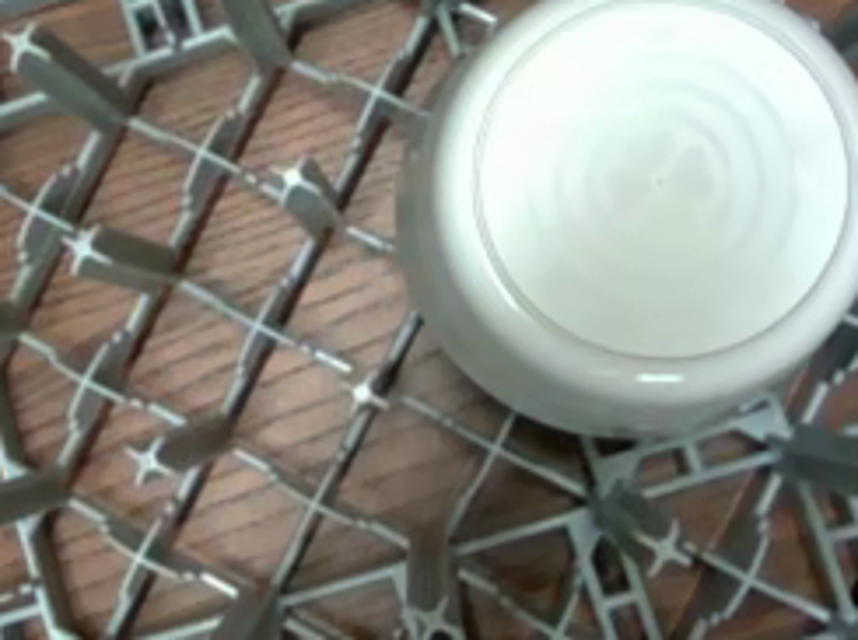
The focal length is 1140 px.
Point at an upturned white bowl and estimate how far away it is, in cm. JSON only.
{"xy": [649, 194], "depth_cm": 25.2}
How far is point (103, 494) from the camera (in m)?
0.356
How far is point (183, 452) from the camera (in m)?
0.339
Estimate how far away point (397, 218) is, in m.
0.317
